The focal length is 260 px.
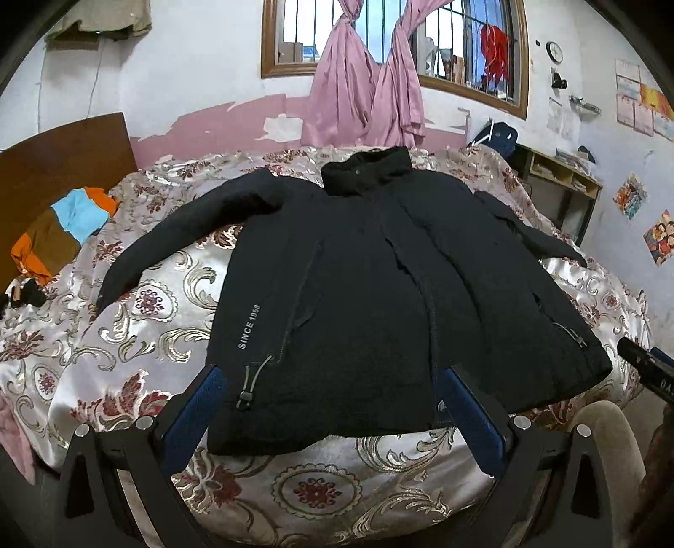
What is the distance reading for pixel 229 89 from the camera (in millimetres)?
1008

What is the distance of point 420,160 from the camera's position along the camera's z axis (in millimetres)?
1098

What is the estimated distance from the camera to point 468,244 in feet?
1.127

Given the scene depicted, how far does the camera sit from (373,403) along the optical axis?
0.203m

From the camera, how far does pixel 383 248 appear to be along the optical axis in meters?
0.354

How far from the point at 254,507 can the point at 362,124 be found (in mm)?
1543

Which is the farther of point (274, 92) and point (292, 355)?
point (274, 92)

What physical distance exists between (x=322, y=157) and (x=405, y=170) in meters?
0.535

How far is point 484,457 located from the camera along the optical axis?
0.063m

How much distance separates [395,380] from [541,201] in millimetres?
2340

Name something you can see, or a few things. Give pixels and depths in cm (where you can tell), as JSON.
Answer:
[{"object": "large black jacket", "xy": [379, 296], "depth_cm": 25.8}, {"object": "wooden headboard", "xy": [54, 159]}, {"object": "shiny floral cover", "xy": [139, 337], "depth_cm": 24.7}]

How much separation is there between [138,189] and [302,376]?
4.163ft

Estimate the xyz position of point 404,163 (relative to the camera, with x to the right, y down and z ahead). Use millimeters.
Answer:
(185, -338, 597)

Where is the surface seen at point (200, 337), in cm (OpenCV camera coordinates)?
(-16.2, 5.4, 28.5)

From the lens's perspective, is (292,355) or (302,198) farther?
(302,198)

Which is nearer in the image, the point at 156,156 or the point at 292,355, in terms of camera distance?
the point at 292,355

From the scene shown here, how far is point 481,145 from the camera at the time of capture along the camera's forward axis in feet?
3.653

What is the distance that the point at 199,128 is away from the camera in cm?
111.8
